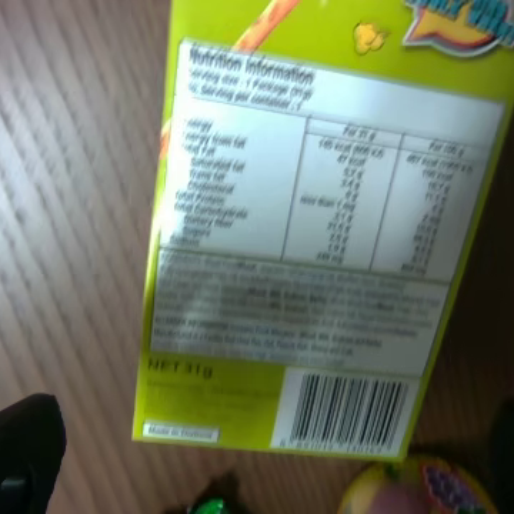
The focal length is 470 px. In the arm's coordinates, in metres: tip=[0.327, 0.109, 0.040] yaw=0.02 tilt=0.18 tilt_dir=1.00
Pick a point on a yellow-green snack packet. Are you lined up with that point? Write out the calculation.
Yellow-green snack packet: pixel (340, 102)
Where the gripper would land: (258, 357)
Offset right in the picture ≈ 0.017 m
Offset up in the picture ≈ 0.063 m
Picture right, in the arm's axes = (cos(yaw), sin(yaw)) = (cos(0.02), sin(0.02)) = (1.000, 0.020)
Picture up, in the arm's axes = (-sin(yaw), cos(yaw)) = (-0.020, 1.000)
Move = offset right × picture right + offset up × picture up = 0.017 × (1.000, 0.020) + 0.063 × (-0.020, 1.000) = (0.016, 0.063) m
New position = tip + move = (0.327, 0.109) + (0.016, 0.063) = (0.343, 0.172) m
Distance to move = √(0.016² + 0.063²) = 0.065 m
Lined up (within 0.02 m)? 0.065 ≥ 0.02, so no
